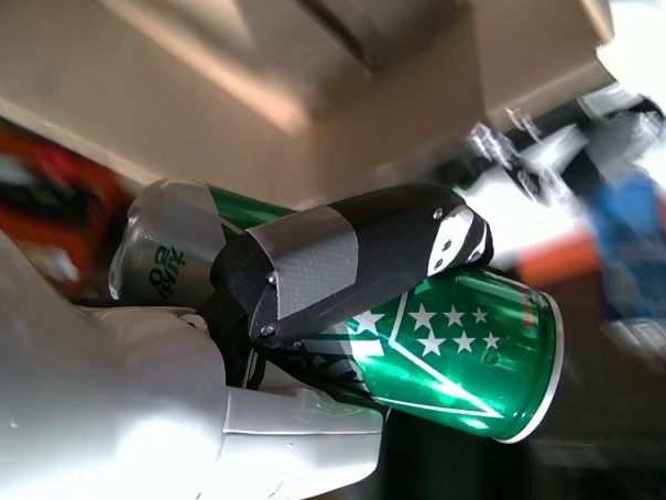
Does pixel 253,136 lie beyond 5.7 inches of the camera?
a. No
b. Yes
=> b
Check whether the distance from the camera to pixel 242,46 is below 20 inches.
a. Yes
b. No
=> a
Work out how far pixel 231,45 is from pixel 386,79.
a. 3.9 inches
b. 7.1 inches
=> a
Tell me how far into the scene pixel 231,45 sits, measured from the camera.
a. 40.2 inches
b. 16.4 inches
c. 10.5 inches
d. 25.7 inches
=> c
What's the distance from my viewpoint to pixel 386,79?
a. 5.0 inches
b. 10.2 inches
=> b
